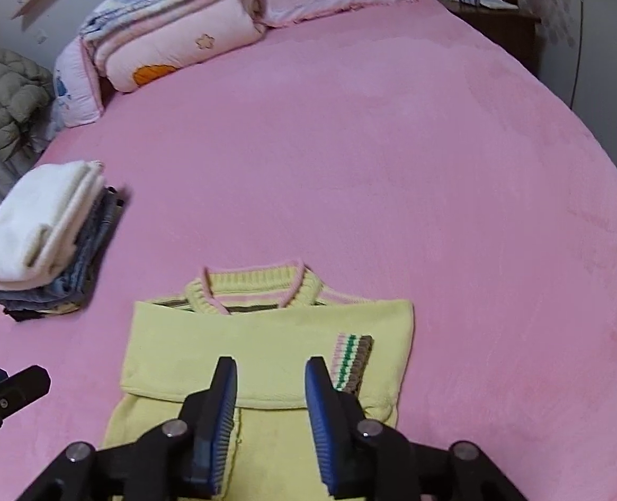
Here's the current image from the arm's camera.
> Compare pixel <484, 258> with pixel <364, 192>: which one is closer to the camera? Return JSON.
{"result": "pixel <484, 258>"}
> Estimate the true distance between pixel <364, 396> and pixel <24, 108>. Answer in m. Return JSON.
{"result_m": 1.995}
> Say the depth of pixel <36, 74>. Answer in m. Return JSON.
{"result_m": 1.199}
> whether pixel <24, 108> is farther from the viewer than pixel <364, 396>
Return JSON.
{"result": true}
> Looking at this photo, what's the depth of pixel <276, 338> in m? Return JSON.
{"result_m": 0.331}
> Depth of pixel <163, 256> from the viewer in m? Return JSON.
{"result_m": 0.453}
